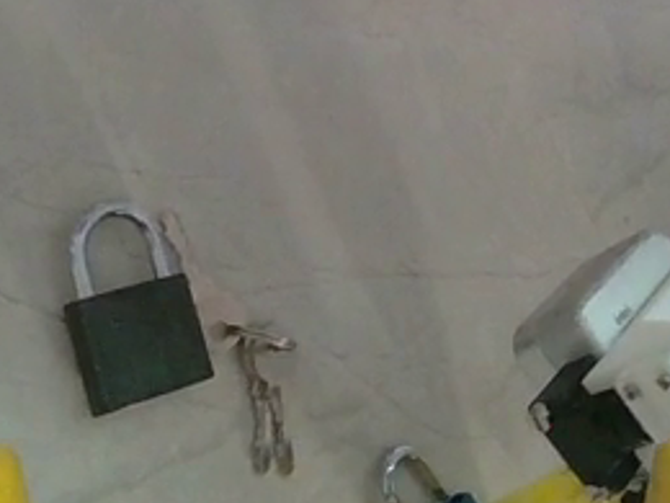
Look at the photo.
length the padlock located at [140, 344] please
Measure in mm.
51 mm
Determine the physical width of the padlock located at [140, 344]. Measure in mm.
31 mm
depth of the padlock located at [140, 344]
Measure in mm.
248 mm
